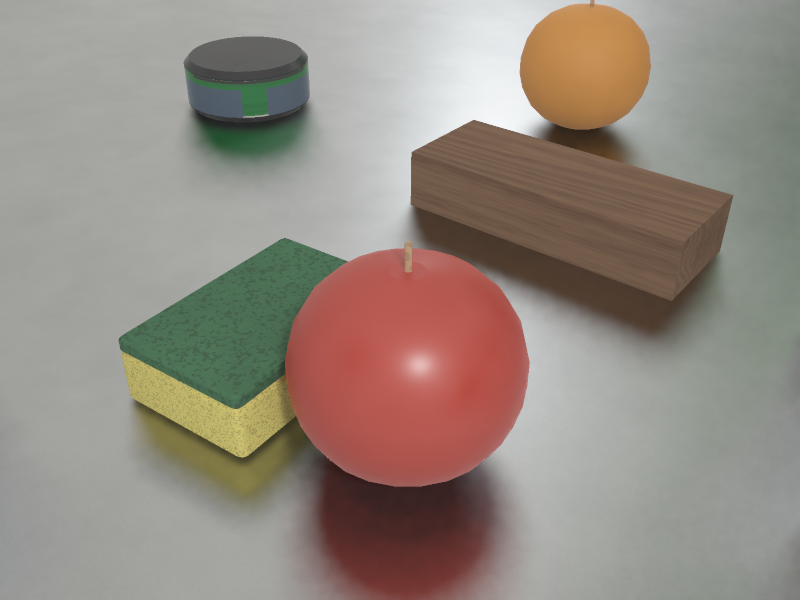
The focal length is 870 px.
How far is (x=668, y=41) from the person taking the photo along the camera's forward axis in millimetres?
741

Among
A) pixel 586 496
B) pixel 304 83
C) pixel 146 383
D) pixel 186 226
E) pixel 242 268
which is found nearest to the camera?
pixel 586 496

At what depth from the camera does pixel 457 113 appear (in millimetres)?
603

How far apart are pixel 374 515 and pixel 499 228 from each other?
0.664ft

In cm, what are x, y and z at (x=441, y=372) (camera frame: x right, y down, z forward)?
(1.3, 2.2, 26.3)

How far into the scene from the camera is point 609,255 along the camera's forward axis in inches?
16.49

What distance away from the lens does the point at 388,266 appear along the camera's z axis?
0.28m

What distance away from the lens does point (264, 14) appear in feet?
2.64

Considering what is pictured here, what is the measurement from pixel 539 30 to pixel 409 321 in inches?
13.56

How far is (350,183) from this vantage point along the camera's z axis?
51.0 centimetres

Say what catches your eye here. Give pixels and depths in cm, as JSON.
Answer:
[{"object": "sponge", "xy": [227, 348], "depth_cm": 32.5}]

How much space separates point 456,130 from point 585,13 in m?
0.12

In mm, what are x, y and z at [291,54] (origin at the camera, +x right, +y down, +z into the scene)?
(-75, -169, 598)

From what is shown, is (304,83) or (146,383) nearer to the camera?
(146,383)

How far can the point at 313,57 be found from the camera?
70.2cm

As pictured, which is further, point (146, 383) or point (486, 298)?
point (146, 383)

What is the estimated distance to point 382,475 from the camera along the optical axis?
280mm

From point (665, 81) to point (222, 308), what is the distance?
0.45 metres
